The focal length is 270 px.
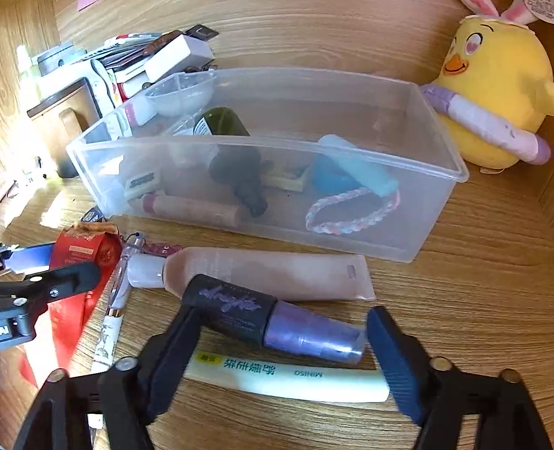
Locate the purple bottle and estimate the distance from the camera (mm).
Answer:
(278, 323), 110 mm

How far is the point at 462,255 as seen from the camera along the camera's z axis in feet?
0.51

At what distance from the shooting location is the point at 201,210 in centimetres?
17.3

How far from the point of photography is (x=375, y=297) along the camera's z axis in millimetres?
140

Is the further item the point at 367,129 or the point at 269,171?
the point at 367,129

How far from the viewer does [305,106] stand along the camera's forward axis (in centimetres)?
25.1

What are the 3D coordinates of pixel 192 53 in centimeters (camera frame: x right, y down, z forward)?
(-10.6, -21.7, 27.3)

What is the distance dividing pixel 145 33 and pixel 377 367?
0.51 metres

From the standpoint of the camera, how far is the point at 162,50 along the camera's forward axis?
0.882 ft

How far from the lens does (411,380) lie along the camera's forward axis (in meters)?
0.06

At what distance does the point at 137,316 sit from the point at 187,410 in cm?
6.7

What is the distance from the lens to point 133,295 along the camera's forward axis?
15.1 cm

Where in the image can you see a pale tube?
[287,379]

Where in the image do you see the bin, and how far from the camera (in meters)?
(270, 163), 0.127 meters

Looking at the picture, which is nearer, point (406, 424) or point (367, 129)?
point (406, 424)

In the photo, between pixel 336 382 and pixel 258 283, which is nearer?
pixel 336 382

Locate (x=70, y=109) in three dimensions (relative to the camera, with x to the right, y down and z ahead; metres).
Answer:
(-0.228, -0.133, 0.210)

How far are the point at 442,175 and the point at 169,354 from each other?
0.13 metres

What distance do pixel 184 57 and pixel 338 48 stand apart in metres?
0.20

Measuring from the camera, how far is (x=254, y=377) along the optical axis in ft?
0.35
